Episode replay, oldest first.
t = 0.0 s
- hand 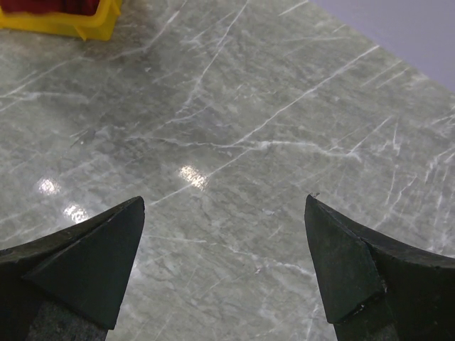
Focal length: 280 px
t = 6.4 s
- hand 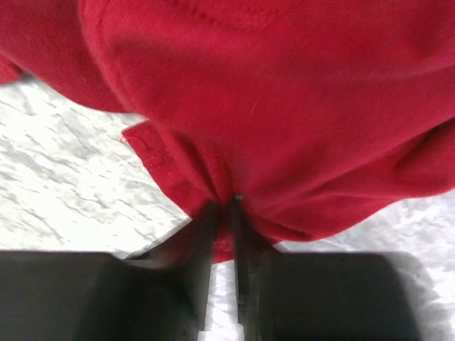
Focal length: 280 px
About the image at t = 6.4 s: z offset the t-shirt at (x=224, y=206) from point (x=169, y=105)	6 cm
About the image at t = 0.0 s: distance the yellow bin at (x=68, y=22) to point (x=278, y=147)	38 cm
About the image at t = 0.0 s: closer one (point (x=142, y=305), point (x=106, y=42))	point (x=142, y=305)
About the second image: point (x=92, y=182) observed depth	15 cm
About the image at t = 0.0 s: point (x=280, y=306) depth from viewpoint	38 cm
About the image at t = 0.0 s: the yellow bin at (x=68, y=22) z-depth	43 cm
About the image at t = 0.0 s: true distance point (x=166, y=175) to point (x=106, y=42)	26 cm
